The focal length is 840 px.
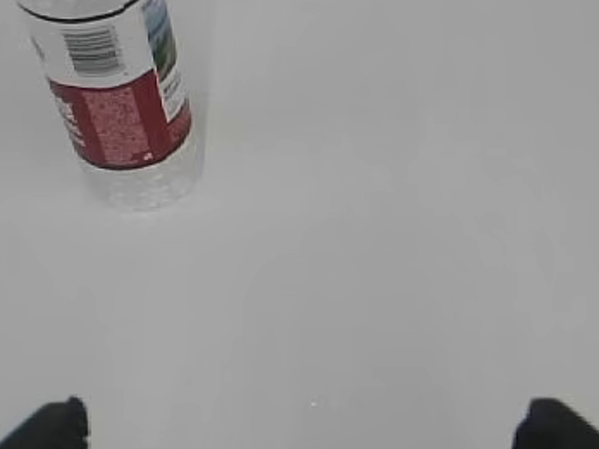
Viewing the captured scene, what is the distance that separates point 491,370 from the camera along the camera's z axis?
1.209ft

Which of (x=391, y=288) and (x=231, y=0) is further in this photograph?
(x=231, y=0)

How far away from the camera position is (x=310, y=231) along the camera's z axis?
1.397 feet

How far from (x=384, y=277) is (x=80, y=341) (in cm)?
14.6

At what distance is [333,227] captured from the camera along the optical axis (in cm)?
42.7

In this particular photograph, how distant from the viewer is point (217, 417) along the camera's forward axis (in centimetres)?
36.1

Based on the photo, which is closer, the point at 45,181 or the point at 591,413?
the point at 591,413

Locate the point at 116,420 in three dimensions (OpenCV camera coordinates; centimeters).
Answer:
(-7.9, 8.5, 36.2)

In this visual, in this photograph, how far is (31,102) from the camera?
501 mm

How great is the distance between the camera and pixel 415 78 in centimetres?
49.9

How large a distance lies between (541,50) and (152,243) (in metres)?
0.259

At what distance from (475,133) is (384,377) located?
0.163 meters

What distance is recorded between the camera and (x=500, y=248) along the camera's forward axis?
0.413 m

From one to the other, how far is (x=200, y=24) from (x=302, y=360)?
258 mm

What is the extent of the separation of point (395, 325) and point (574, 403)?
84 mm

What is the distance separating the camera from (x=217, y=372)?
0.375 metres

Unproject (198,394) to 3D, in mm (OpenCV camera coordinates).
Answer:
(-44, 75, 368)

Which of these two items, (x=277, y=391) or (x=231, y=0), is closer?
(x=277, y=391)

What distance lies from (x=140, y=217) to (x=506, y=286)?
18.8 centimetres

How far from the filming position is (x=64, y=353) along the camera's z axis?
38.6 cm

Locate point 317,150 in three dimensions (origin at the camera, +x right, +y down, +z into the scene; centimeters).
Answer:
(1.0, -4.1, 46.4)
